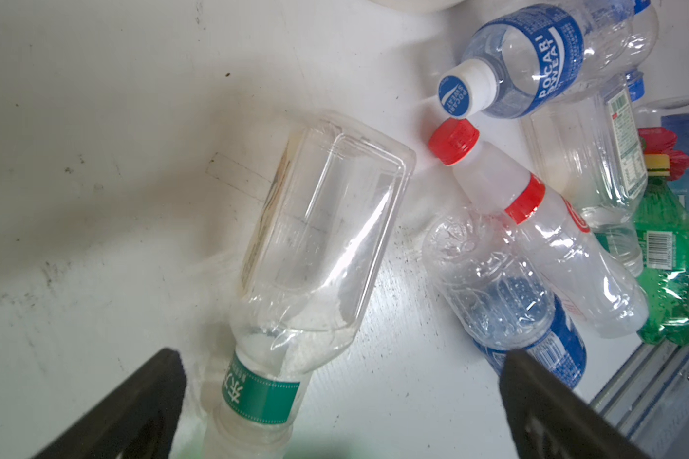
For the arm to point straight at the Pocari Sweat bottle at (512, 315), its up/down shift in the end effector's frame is 65 millimetres down.
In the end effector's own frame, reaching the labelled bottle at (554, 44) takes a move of 127 millimetres right, 69 millimetres up and 147 millimetres forward.
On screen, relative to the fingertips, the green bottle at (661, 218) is higher.
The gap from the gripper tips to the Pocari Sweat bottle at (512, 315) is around 141 millimetres.
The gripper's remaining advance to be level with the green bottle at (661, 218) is 181 millimetres.
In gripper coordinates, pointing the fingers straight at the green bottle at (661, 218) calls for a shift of 282 millimetres right and 69 millimetres down.
